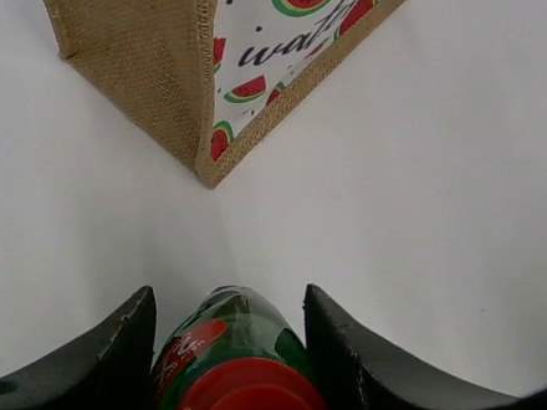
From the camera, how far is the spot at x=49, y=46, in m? Close to 0.321 m.
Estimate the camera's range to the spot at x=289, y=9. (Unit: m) Somewhere near 0.215 m.
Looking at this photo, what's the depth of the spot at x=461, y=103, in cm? Somewhere near 35.1 cm.
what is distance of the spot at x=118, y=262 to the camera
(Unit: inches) Somewhere near 10.9 in.
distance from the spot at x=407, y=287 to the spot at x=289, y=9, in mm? Close to 174 mm.
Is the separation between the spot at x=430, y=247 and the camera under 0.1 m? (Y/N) N.
